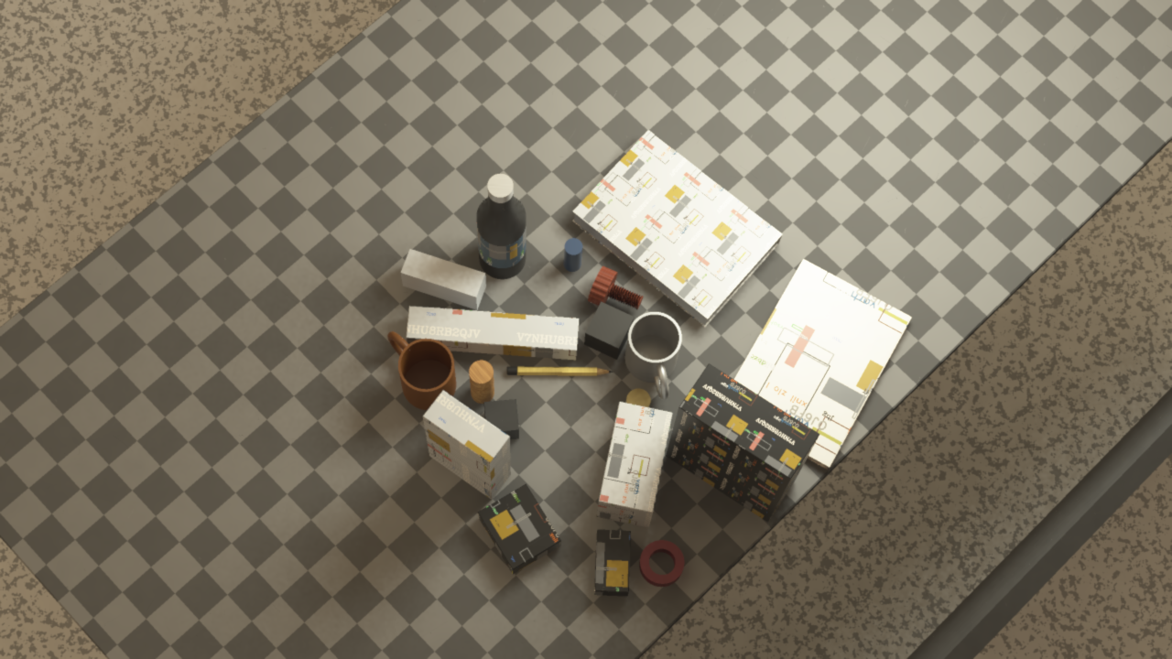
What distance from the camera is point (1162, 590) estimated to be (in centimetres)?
300.3

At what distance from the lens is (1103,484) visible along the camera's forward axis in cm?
210.4

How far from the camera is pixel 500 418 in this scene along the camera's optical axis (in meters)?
2.305

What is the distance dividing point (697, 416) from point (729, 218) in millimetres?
369

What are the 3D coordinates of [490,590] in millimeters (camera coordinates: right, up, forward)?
(-115, -314, 2276)

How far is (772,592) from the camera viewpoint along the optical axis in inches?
117.42

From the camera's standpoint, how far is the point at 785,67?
2.518 metres

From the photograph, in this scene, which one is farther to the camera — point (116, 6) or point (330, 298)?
point (116, 6)

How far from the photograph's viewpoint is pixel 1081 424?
10.136ft

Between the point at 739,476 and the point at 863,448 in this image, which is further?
the point at 863,448

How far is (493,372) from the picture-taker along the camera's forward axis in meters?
2.277

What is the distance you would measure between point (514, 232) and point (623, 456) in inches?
11.74

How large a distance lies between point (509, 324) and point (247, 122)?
1055 mm

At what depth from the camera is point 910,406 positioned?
3.090 m

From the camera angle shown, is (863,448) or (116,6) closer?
(863,448)

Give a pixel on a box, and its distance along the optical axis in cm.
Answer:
[613, 563], 226.4 cm

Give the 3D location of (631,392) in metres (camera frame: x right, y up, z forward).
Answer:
(0.056, -0.077, 2.330)

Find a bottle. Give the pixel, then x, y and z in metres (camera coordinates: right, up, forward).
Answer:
(501, 230), at (-0.101, 0.119, 2.264)

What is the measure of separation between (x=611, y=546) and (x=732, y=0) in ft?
2.543
